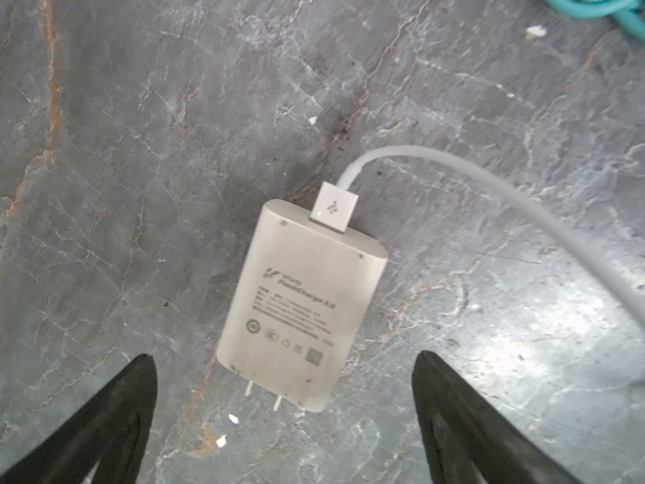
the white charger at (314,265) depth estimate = 10.2 cm
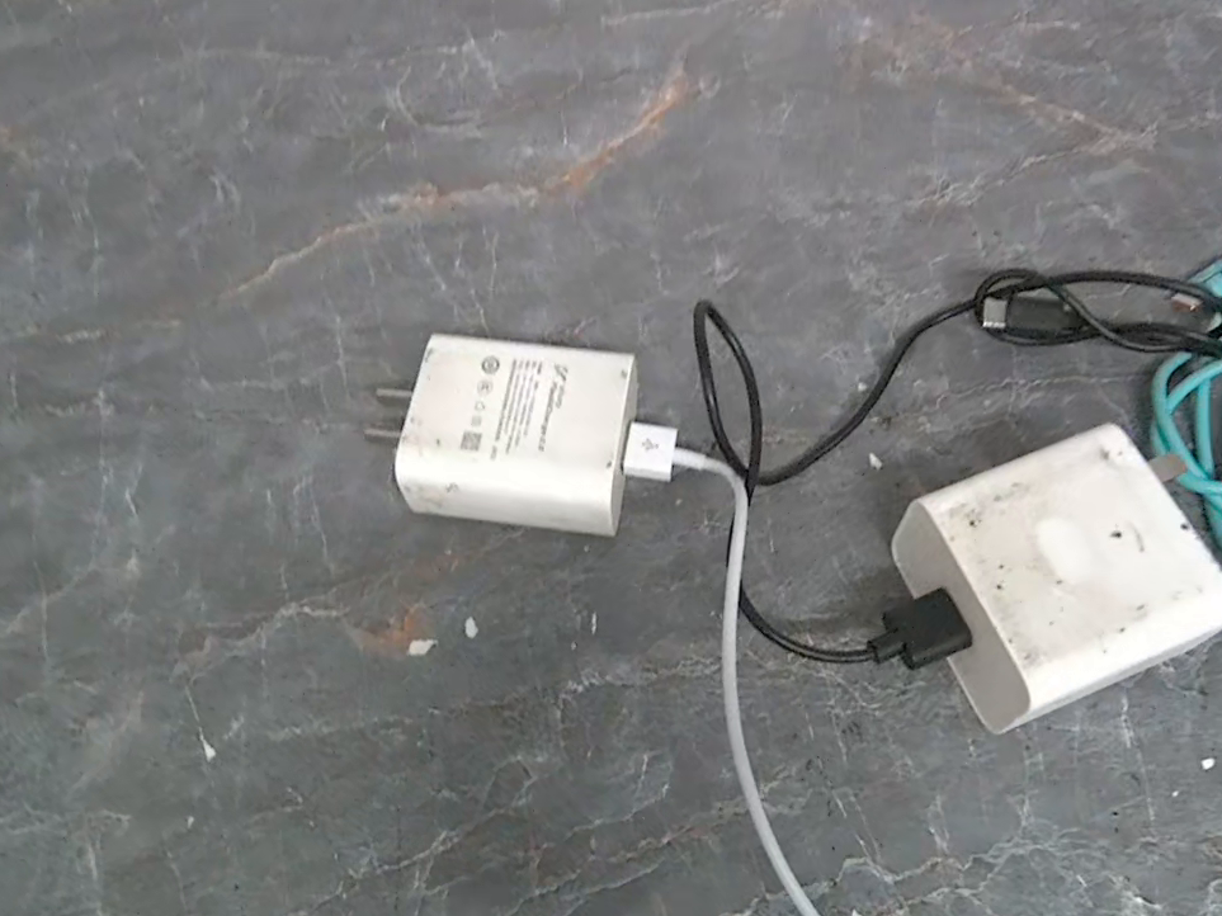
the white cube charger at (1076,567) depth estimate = 19.9 cm
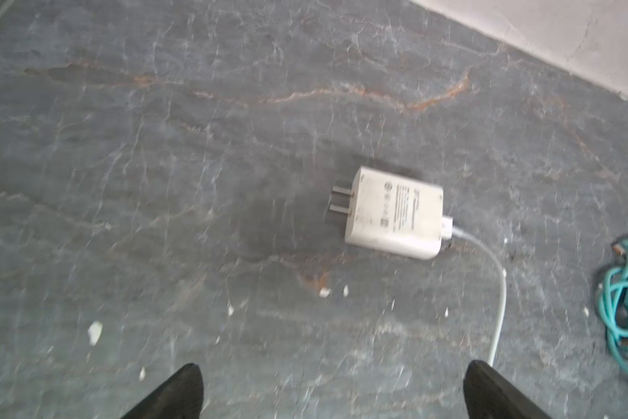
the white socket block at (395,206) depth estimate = 17.2 cm
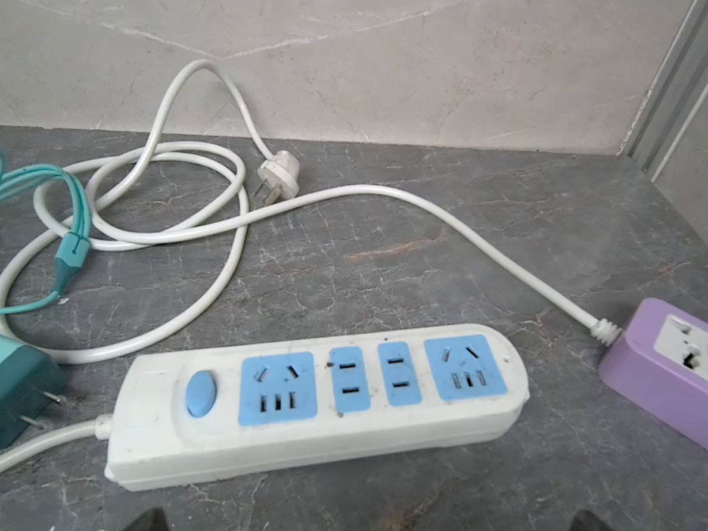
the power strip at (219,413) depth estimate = 17.7 cm
